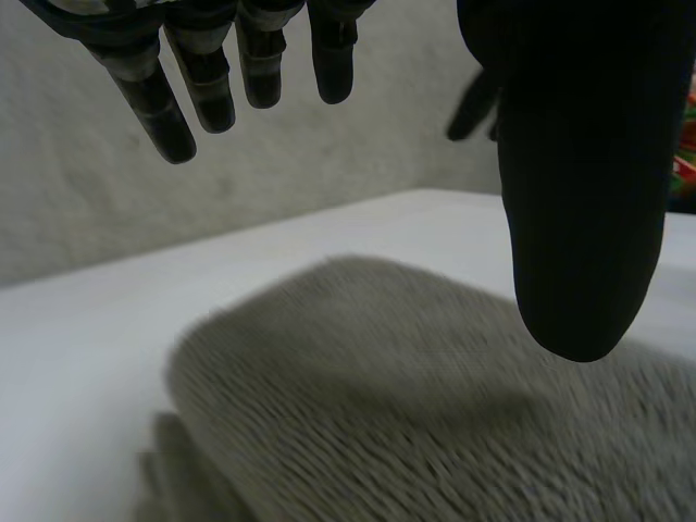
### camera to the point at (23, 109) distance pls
Roughly 47.4 centimeters from the viewpoint.

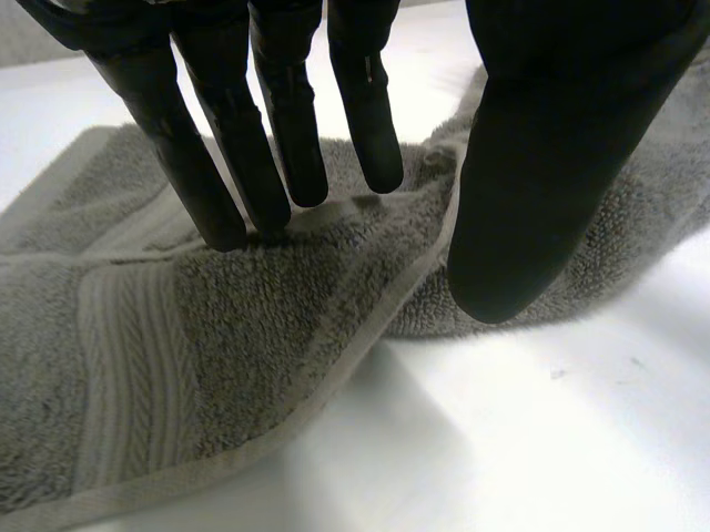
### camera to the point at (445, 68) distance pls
Roughly 49.4 centimeters from the viewpoint.

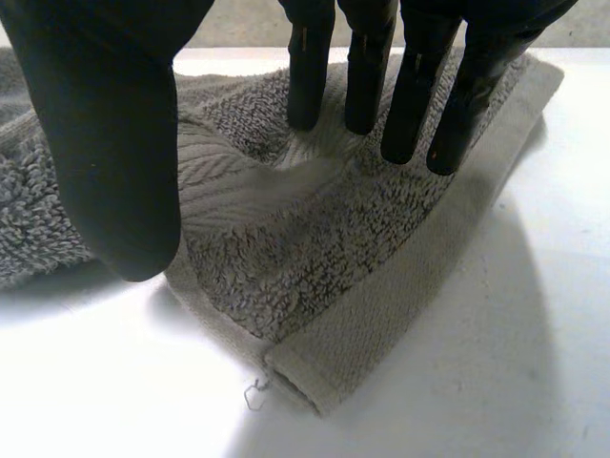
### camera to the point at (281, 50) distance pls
Roughly 64.1 centimeters from the viewpoint.

